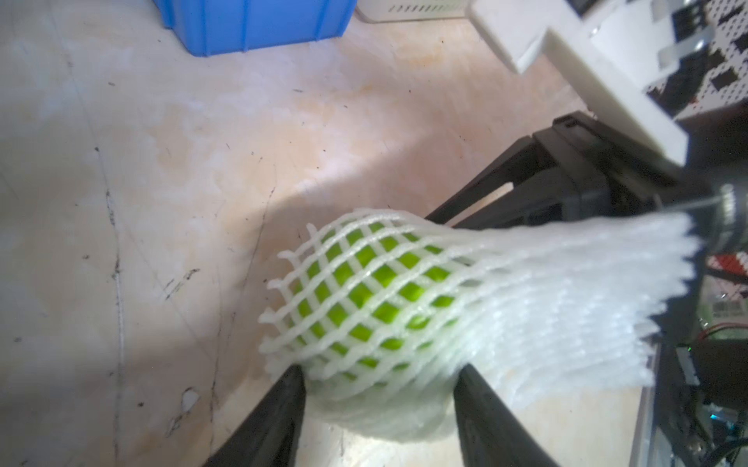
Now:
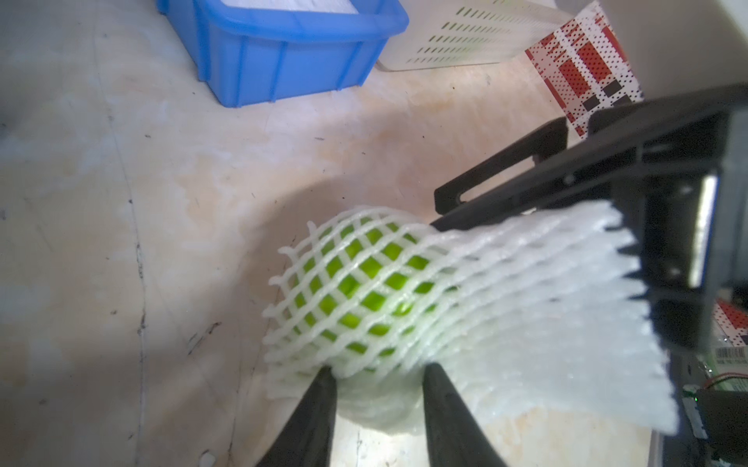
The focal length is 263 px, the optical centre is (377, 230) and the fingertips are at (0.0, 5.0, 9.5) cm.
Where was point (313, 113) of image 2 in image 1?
[289, 65]
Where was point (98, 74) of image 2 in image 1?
[52, 18]
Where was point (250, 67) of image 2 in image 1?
[218, 14]
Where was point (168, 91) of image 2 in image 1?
[130, 37]
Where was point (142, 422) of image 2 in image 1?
[122, 360]
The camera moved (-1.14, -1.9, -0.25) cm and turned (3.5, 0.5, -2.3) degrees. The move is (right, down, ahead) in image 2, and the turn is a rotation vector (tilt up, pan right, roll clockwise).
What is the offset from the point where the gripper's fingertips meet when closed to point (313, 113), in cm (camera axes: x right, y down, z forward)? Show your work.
Same point in image 1: (289, 65)
Lens distortion: small
Without the rotation = (289, 65) rotated by (-3.5, -0.5, 2.3) degrees = (296, 83)
Shift in y = 83 - 113 = -30 px
Pixels from centre = 83 - 230 = -147 px
Depth = (focal length * move down - pixels from centre * move ahead) / shift = (263 * (-1.9) - (-147) * (-0.25)) / (-30) = (-499.7 - 36.75) / (-30) = -536.45 / (-30) = 17.9 cm
Right of the camera: about -4.4 cm
Down from the camera: about -7.5 cm
From the fingertips = (right, down, depth) - fingertips = (-4.4, -7.5, 17.9) - (0.0, 5.0, 9.5) = (-4.4, -12.5, 8.4) cm
Is that point where the fingertips would close? no
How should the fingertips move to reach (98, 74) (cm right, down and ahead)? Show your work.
Same point in image 1: (52, 18)
Lens distortion: small
Without the rotation = (52, 18) rotated by (-3.5, -0.5, 2.3) degrees = (70, 29)
Shift in y = 29 - 74 = -45 px
Pixels from centre = 29 - 230 = -201 px
Depth = (focal length * move down - pixels from centre * move ahead) / shift = (263 * (-1.9) - (-201) * (-0.25)) / (-45) = (-499.7 - 50.25) / (-45) = -549.95 / (-45) = 12.2 cm
Right of the camera: about -13.0 cm
Down from the camera: about -6.8 cm
From the fingertips = (right, down, depth) - fingertips = (-13.0, -6.8, 12.2) - (0.0, 5.0, 9.5) = (-13.0, -11.8, 2.7) cm
Is that point where the fingertips would close? no
